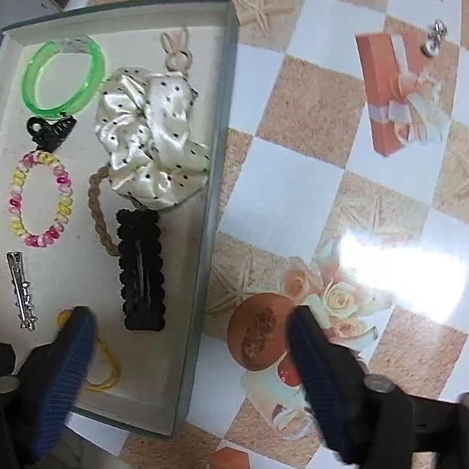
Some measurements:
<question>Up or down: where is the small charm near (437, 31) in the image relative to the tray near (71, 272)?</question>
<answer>Up</answer>
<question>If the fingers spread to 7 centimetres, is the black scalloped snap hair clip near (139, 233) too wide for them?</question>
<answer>No</answer>
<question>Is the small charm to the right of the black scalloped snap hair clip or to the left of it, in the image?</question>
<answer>Right</answer>
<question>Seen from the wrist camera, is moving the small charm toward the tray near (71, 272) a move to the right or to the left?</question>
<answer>Left</answer>
